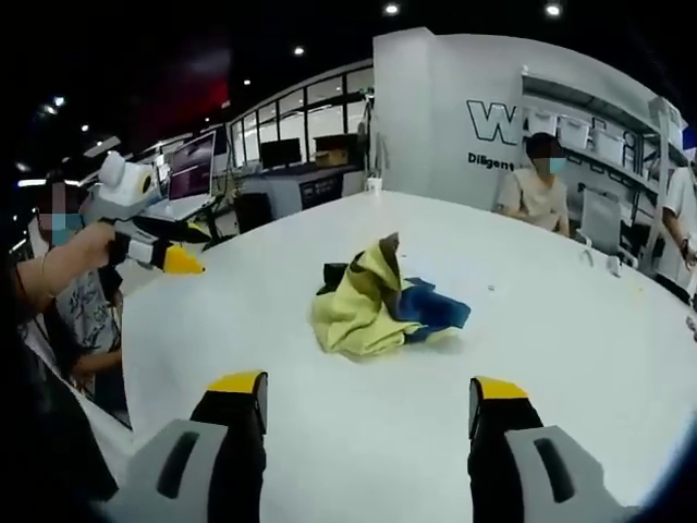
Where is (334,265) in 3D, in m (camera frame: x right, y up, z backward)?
(-0.042, 0.011, -0.386)

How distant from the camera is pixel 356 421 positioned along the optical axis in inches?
8.10

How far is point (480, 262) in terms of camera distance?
479 millimetres

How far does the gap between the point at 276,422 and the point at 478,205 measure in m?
2.634

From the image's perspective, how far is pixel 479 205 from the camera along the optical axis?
2232 millimetres

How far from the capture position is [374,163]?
2.374 metres

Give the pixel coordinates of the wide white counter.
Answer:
(566, 337)

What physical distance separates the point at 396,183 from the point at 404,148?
0.439m

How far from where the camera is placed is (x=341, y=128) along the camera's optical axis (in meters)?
3.333

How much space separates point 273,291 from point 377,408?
289mm

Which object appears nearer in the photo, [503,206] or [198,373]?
[198,373]

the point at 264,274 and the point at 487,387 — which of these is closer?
the point at 487,387

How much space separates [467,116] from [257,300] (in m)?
2.673

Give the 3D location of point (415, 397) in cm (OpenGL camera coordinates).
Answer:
(6.2, -14.1, -22.7)

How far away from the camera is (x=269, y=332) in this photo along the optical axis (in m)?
0.321

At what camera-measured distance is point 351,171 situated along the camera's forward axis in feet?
7.942

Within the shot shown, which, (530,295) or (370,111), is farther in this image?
(370,111)

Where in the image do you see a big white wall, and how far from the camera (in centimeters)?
(436, 104), 196.2 centimeters

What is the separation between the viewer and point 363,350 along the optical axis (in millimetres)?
267
